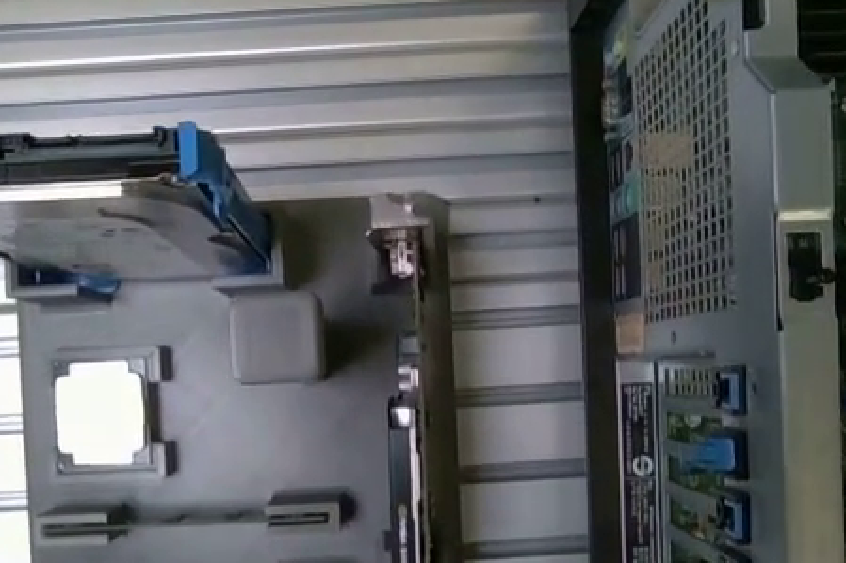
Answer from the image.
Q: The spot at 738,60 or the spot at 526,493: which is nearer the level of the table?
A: The spot at 526,493 is lower.
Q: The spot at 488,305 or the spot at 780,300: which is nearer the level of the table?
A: The spot at 488,305 is lower.
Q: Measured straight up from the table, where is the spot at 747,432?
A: It's 0.15 m up.
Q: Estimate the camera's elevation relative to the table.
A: The camera is at 0.38 m.
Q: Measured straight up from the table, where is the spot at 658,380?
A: Its height is 0.02 m.
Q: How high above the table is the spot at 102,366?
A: Its height is 0.02 m.
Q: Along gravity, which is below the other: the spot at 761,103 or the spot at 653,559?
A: It's the spot at 653,559.
